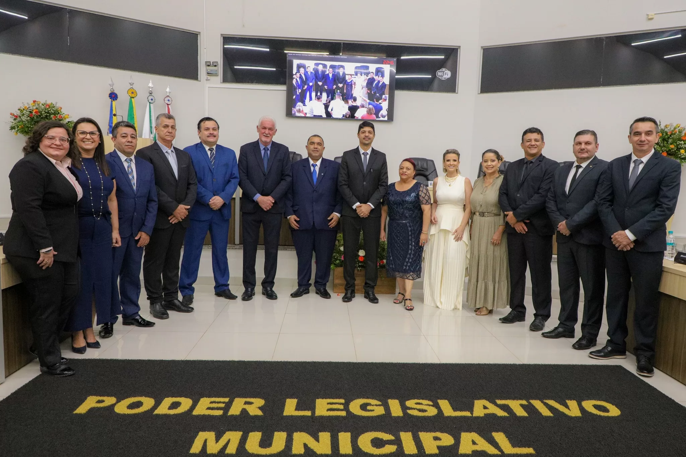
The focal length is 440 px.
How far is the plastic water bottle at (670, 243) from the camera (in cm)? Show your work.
Opposite edges: (672, 231), (669, 259)
Physical size ≈ 24.2 cm
Size in the image = √((672 - 669)² + (259 - 231)²) = 28 px
Depth = focal length · physical size / size in the image = 440 · 24.2 / 28 = 380.3 cm
